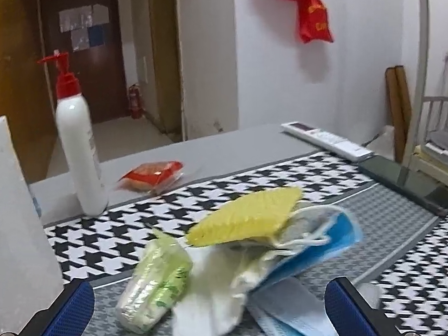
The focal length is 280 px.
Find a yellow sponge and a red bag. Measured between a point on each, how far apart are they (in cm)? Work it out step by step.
Yellow sponge: pixel (258, 212), depth ≈ 20.5 cm
Red bag: pixel (311, 9), depth ≈ 114.7 cm
Gap in the image plane ≈ 111.1 cm
Depth gap = 114.7 - 20.5 = 94.2 cm
Total distance = sqrt(gap in the image plane^2 + depth gap^2) = sqrt(111.1^2 + 94.2^2) = 145.7 cm
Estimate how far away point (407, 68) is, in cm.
169.7
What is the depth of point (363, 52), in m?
1.52
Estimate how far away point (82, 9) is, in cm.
270.7
